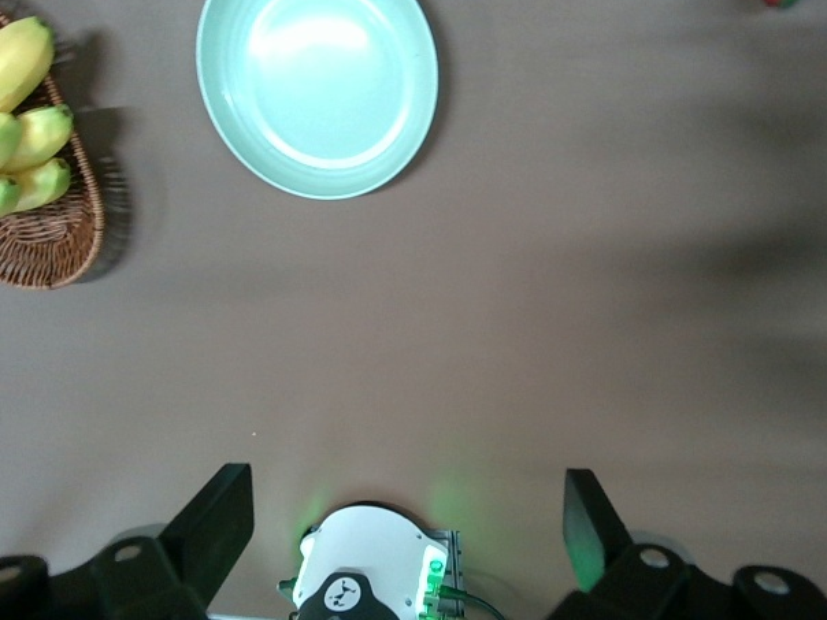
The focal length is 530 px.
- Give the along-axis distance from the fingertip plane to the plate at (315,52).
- 29.3 cm
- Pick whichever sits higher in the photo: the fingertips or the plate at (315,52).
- The plate at (315,52)
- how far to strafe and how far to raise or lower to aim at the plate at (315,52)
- Left: 9.5 cm, then up: 23.9 cm
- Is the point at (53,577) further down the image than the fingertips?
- Yes
